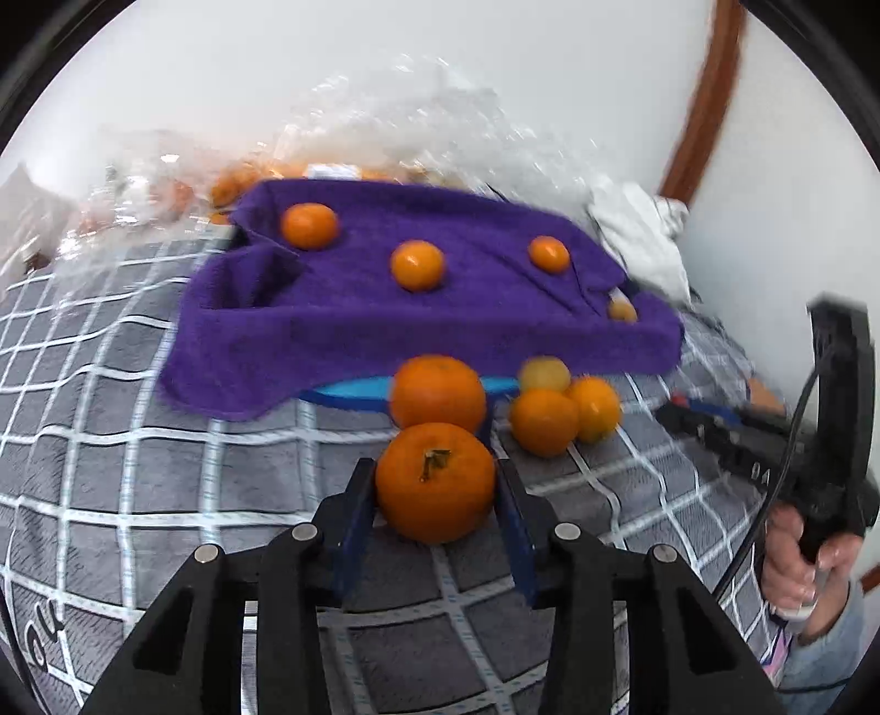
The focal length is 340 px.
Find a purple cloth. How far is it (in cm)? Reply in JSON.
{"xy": [276, 321], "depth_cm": 12.7}
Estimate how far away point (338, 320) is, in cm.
13.7
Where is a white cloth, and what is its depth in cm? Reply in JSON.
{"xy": [639, 224], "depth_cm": 33.4}
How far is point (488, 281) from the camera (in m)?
0.248
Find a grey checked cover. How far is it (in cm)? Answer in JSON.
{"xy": [456, 626], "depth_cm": 9.5}
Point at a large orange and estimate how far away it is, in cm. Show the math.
Position in the image: (435, 472)
Edge pixels: (375, 483), (494, 483)
Size in pixels = 494 - 375 = 119 px
Real size ≈ 3.9 cm
Depth = focal length * real size / size in pixels = 340 * 3.9 / 119 = 11.1 cm
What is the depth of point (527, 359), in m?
0.180
